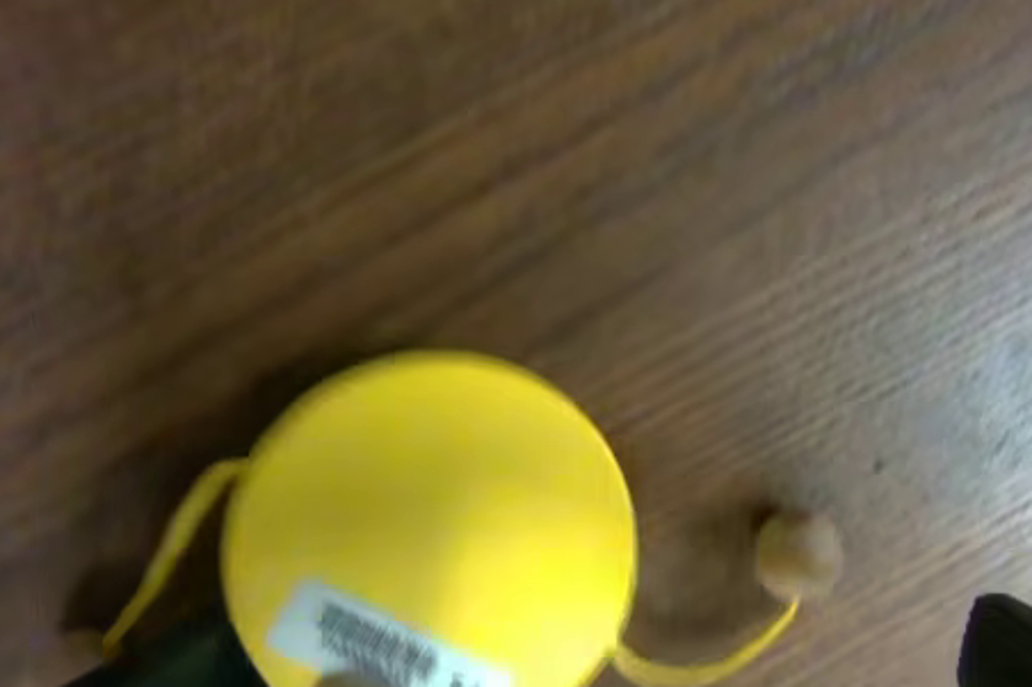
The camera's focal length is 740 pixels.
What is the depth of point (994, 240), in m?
0.11
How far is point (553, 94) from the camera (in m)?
0.10
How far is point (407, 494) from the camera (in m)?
0.08
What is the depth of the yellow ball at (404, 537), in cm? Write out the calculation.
Real span ≈ 4.5 cm
Endpoints: (242, 477), (625, 619)
Span in the image = sqrt((625 - 242)^2 + (619 - 477)^2) = 408 px
Depth = focal length * real span / span in the image = 740 * 4.5 / 408 = 8.2 cm
